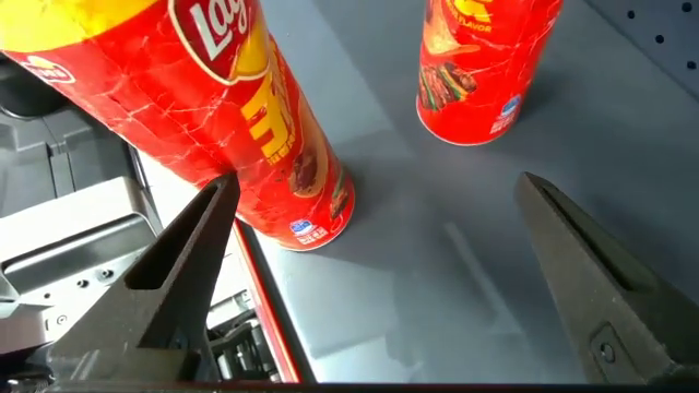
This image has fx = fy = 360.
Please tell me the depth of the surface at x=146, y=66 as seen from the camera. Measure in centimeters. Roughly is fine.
8 centimeters

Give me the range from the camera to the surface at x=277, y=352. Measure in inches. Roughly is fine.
8 inches

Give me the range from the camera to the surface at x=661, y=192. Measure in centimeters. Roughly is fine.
21 centimeters

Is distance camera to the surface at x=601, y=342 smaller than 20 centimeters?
yep

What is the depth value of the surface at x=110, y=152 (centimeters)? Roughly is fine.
41 centimeters

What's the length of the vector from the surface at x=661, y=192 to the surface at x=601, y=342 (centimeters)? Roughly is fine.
19 centimeters

